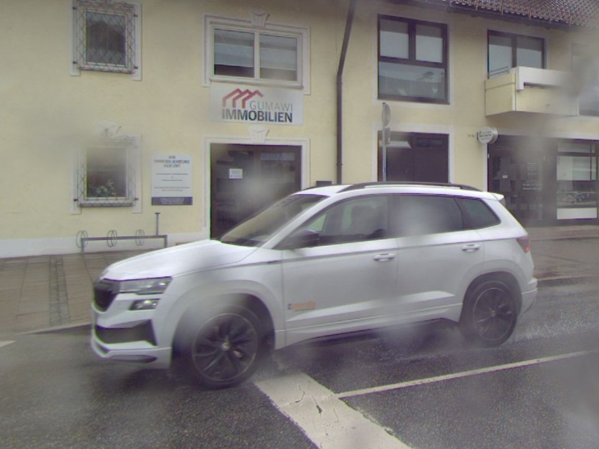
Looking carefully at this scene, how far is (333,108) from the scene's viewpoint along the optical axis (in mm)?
15321

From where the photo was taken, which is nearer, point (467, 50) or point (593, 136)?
point (467, 50)

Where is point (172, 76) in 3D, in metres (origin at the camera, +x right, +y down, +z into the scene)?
(-2.72, -3.15, 14.08)

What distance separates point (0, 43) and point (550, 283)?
11539 mm

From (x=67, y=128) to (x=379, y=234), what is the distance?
9879 mm

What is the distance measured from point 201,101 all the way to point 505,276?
9.86 metres

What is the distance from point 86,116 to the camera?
44.6 feet

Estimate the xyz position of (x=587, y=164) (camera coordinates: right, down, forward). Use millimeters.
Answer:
(9301, -1817, 18556)

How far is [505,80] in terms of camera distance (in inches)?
616

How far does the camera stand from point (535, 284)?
6.04 m

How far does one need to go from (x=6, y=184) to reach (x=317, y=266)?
9.91 metres

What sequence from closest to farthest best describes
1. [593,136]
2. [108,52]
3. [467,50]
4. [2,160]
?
[2,160], [108,52], [467,50], [593,136]

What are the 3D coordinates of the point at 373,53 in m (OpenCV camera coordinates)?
(1.91, -4.24, 15.60)

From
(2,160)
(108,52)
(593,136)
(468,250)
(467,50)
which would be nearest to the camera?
(468,250)

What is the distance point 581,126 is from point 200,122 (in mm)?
11630

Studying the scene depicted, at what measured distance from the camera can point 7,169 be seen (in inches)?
521

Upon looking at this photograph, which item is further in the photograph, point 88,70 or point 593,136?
point 593,136

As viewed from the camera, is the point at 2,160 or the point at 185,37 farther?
the point at 185,37

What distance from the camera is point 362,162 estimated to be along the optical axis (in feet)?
51.3

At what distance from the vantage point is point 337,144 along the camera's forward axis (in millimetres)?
15291

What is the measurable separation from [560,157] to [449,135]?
4451 mm

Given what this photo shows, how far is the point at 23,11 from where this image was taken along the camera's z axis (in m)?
13.1

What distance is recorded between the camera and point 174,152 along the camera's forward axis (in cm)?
1419
